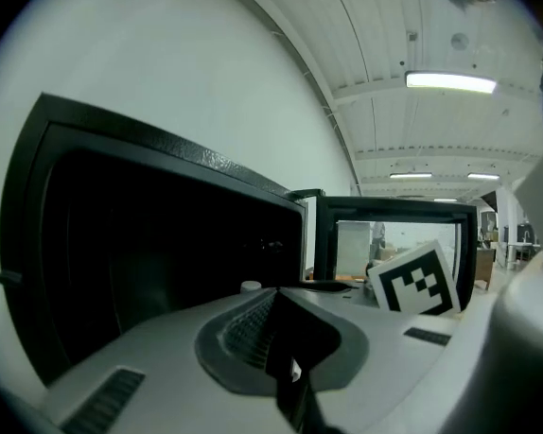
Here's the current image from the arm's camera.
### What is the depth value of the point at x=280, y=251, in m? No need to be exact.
0.28 metres.

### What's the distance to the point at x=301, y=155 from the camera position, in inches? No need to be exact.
42 inches.

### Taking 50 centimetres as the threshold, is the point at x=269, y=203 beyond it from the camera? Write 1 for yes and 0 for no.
0

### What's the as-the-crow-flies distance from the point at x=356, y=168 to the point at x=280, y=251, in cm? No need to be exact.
410 centimetres.

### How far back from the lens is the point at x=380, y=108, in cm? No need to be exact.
157 centimetres.

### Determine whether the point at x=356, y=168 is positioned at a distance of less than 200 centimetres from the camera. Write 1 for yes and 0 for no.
0

